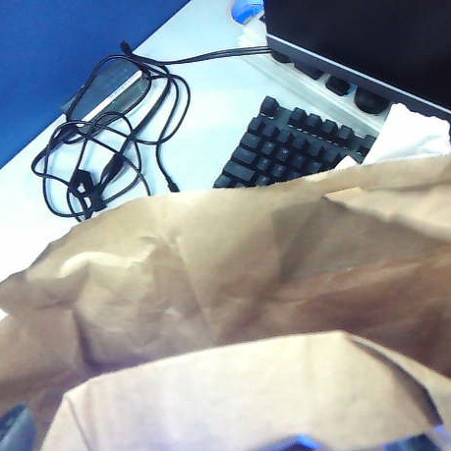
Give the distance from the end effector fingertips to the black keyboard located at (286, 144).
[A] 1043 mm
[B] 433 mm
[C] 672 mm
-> B
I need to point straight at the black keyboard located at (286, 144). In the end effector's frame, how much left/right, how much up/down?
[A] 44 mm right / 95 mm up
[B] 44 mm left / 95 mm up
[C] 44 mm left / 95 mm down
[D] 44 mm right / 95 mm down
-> D
